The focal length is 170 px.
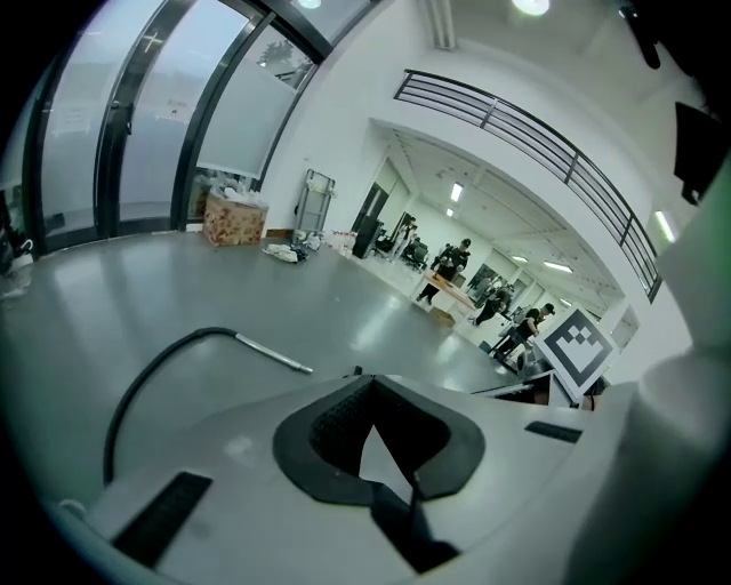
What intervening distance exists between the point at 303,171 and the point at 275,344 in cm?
222.3

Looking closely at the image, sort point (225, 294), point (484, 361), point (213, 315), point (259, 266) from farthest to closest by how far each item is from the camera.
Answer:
point (484, 361) > point (259, 266) > point (225, 294) > point (213, 315)

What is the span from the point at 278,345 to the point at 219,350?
33.6 cm

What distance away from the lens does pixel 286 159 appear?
1664 mm

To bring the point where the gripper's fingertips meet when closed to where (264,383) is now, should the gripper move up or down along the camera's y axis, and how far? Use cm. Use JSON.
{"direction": "down", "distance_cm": 40.0}

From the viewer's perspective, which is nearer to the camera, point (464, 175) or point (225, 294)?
point (225, 294)

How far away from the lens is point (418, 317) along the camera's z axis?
2.329 metres

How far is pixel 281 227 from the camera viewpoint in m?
2.274

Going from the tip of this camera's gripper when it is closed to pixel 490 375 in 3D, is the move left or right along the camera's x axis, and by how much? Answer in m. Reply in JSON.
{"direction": "right", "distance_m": 1.577}

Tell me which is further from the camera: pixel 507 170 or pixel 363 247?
pixel 363 247

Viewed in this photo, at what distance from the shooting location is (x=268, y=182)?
69.86 inches

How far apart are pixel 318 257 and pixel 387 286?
46.63 inches

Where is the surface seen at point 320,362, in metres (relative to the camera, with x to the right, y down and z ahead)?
(-0.292, 0.433, 1.023)

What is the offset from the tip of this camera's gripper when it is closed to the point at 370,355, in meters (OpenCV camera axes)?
(0.020, 0.422, 1.167)

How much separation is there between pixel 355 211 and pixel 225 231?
9.524ft

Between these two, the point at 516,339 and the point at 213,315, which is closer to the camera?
the point at 213,315

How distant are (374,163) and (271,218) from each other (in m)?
2.499

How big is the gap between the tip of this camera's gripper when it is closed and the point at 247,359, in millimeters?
988

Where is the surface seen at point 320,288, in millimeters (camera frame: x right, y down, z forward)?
(-485, -55, 1765)

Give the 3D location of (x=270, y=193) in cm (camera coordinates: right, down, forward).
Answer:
(-120.3, -124.8, 181.3)

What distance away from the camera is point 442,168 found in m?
3.212

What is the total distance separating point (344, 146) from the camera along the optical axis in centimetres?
220.9

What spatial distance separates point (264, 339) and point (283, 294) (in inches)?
21.07

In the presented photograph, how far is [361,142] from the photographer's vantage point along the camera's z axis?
2.403m

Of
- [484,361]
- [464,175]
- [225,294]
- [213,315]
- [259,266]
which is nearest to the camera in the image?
[213,315]

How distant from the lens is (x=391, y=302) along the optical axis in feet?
7.616

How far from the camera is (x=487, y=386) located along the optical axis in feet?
5.127
